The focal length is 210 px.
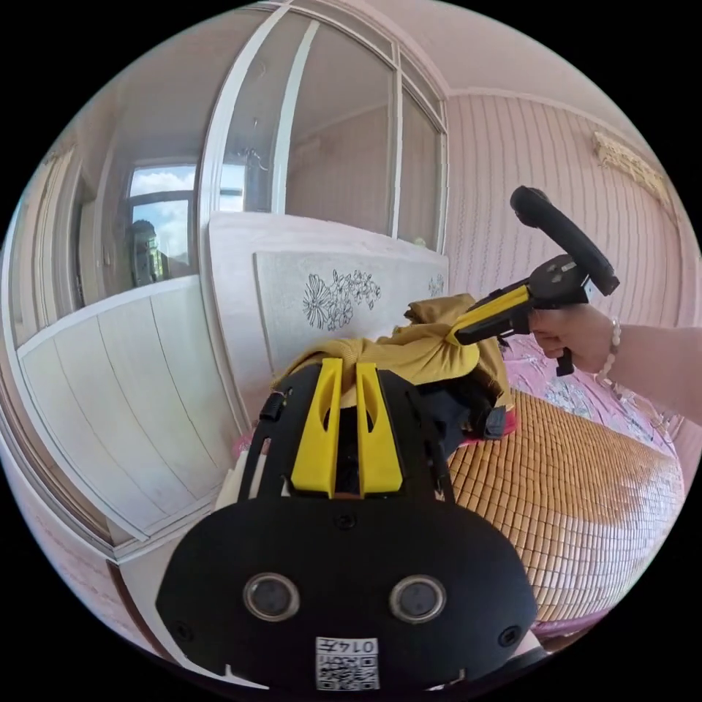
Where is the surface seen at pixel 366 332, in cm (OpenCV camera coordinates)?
(6.3, -14.2, 107.5)

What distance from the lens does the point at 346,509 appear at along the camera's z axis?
5.0cm

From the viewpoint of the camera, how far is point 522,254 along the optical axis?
1.605 metres

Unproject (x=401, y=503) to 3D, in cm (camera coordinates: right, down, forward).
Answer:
(1.4, 4.2, 5.1)

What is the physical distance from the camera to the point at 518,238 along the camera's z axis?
155.1 cm

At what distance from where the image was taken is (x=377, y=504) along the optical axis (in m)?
0.051

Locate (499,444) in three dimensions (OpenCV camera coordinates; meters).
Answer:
(0.507, 0.297, 0.583)

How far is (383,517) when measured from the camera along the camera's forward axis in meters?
0.048

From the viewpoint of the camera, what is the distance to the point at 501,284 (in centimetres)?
188.4

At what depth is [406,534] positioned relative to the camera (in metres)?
0.043

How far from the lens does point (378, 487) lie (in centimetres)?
6.0

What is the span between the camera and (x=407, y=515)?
48 mm
